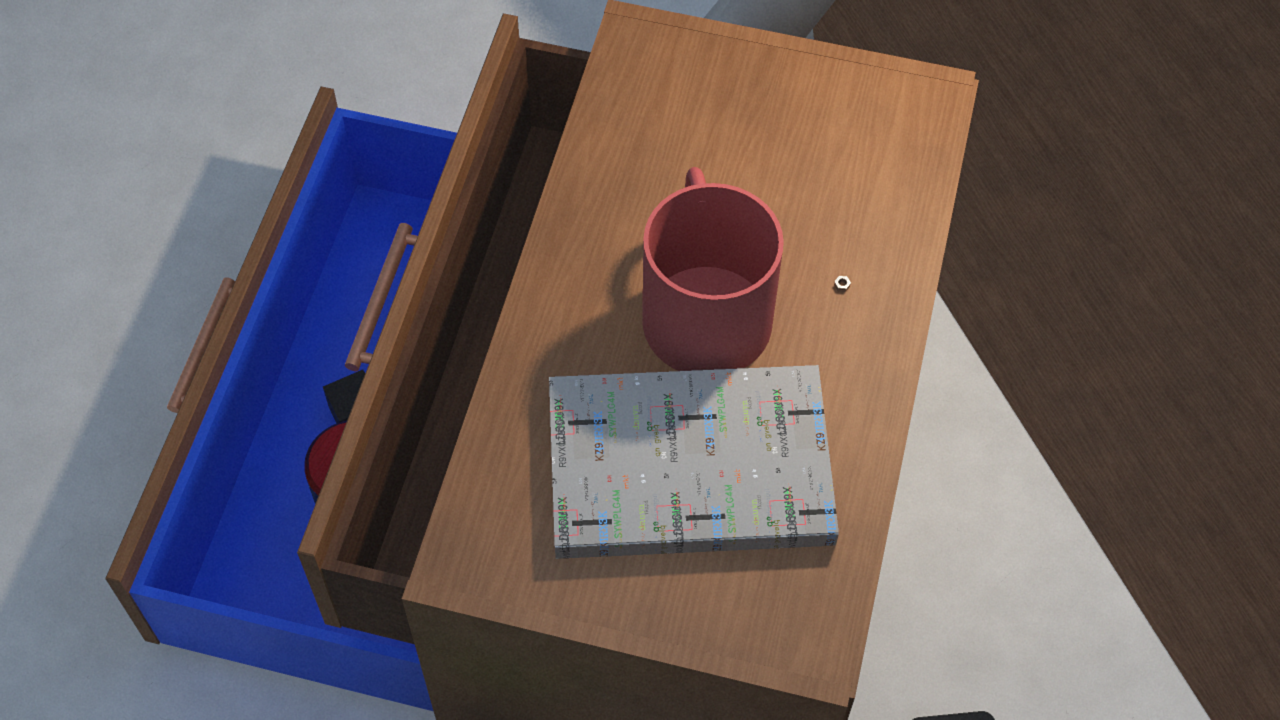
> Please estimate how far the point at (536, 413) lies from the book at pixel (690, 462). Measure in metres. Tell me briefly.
distance from the point at (536, 413) to the book at pixel (690, 462) is roughly 0.11 meters
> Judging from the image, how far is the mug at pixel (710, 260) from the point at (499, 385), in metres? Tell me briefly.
The 3D distance between the mug at pixel (710, 260) and the point at (499, 385) comes to 0.17 meters.
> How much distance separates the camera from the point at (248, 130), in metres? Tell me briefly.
The point at (248, 130) has a depth from the camera of 1.67 meters.
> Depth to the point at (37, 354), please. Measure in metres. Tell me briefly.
The point at (37, 354) has a depth from the camera of 1.55 meters.
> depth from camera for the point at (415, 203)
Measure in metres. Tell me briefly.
The point at (415, 203) lies at roughly 1.61 meters from the camera.
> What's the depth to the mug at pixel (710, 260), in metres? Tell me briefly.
The depth of the mug at pixel (710, 260) is 1.23 meters.
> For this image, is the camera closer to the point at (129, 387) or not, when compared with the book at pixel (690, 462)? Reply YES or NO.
NO
